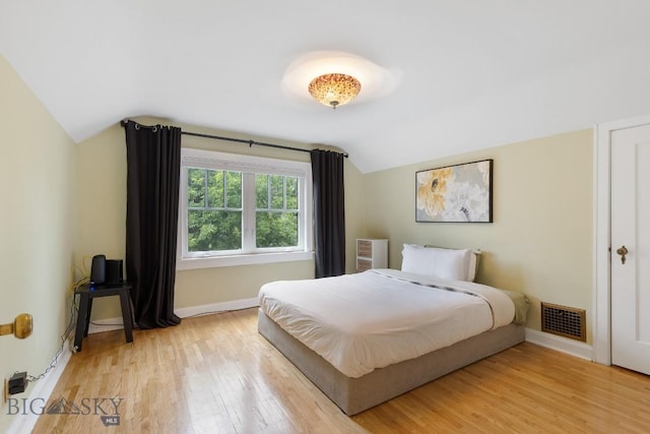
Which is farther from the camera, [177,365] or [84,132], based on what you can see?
[84,132]

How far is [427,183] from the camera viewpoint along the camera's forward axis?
3873mm

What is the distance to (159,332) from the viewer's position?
312 centimetres

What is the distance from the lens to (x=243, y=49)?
2004mm

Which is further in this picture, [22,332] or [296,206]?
[296,206]

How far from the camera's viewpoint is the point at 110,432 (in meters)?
1.65

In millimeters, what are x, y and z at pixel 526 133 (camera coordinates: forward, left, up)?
(2898, -1944, 803)

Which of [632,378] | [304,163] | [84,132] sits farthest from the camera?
[304,163]

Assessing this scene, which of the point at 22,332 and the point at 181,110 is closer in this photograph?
the point at 22,332

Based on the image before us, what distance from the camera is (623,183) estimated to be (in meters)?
2.37

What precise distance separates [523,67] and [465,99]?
60 cm

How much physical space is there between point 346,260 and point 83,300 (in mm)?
3340

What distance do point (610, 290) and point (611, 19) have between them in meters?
1.98

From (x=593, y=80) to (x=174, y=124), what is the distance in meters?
4.00

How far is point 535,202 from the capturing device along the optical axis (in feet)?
9.50

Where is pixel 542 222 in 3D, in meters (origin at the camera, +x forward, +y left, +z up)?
(2.85, -2.06, -0.05)

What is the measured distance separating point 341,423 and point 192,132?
11.0ft

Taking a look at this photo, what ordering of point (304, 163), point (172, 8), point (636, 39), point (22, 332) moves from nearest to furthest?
point (22, 332) < point (172, 8) < point (636, 39) < point (304, 163)

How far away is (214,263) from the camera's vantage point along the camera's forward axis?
3.74 metres

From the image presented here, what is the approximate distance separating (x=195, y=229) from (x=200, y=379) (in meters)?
1.99

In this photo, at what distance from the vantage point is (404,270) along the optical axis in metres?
3.71

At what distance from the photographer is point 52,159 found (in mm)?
2230

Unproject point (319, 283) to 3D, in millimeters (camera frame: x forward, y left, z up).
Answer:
(3123, 58, -686)
